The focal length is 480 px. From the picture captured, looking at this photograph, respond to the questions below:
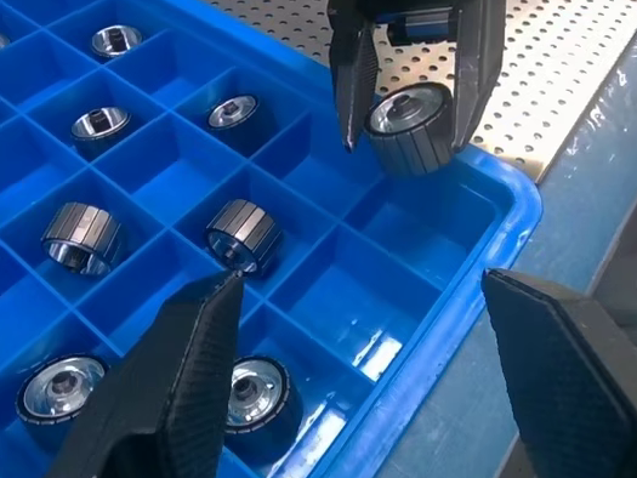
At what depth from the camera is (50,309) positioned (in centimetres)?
21.6

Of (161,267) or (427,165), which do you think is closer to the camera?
(427,165)

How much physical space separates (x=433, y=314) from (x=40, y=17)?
0.33m

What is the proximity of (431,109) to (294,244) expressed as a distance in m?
0.10

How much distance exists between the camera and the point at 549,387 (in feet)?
0.25

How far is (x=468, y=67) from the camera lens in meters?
0.18

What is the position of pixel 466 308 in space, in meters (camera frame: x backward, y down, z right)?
(-0.180, 0.026, 0.056)

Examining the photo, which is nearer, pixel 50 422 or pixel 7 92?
pixel 50 422

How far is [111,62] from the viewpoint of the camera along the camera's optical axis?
0.27 m

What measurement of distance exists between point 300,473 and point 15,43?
0.28 m

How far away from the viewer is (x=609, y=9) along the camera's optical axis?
1.301ft

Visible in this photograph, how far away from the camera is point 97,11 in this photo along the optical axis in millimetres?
304

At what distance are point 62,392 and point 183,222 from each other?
0.09m

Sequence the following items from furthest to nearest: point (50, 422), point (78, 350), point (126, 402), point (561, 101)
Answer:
point (561, 101), point (78, 350), point (50, 422), point (126, 402)

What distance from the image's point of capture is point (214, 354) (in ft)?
0.26

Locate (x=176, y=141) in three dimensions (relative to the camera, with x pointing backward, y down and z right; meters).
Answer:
(-0.265, -0.054, -0.079)

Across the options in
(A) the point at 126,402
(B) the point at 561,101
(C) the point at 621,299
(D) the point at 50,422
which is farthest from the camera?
(C) the point at 621,299

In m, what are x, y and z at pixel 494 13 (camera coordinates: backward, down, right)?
(-0.182, -0.086, 0.067)

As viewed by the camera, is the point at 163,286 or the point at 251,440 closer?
the point at 251,440

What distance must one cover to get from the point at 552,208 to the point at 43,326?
26.4 centimetres

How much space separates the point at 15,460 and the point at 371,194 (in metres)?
0.19

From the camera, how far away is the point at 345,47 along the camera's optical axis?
204 millimetres

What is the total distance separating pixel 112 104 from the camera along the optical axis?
27.9cm
